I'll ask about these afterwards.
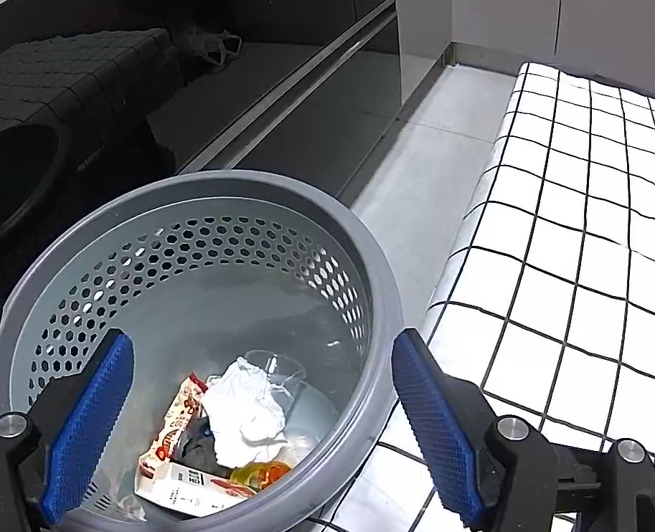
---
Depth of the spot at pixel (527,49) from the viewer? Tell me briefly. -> About 1.171 meters.
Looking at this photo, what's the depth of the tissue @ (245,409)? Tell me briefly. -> Around 0.401 meters.
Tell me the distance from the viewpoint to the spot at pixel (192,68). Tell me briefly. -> Somewhere near 0.406 meters.
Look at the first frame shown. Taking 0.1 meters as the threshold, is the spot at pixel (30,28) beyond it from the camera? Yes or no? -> yes
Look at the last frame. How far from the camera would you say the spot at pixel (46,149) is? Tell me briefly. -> Roughly 0.292 meters.
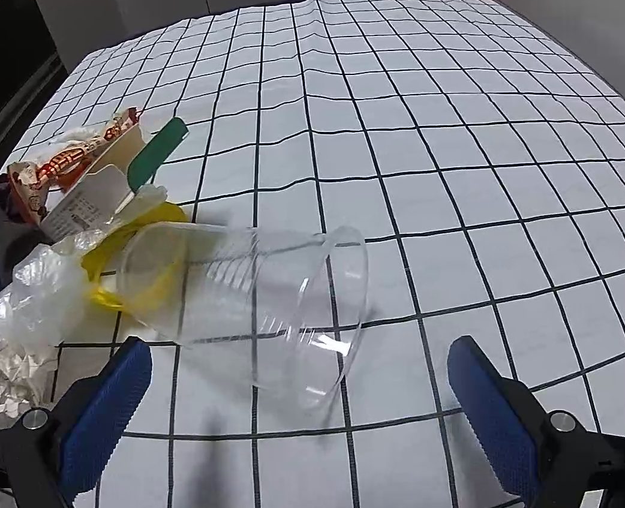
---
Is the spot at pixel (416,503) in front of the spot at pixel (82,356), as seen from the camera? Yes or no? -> yes
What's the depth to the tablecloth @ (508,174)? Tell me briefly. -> 0.215 meters from the camera.
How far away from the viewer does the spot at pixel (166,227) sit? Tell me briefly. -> Somewhere near 0.192 meters.
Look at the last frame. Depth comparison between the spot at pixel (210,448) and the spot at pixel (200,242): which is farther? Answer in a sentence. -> The more distant is the spot at pixel (200,242).
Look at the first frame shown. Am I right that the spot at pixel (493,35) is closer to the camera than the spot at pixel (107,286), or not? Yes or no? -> no
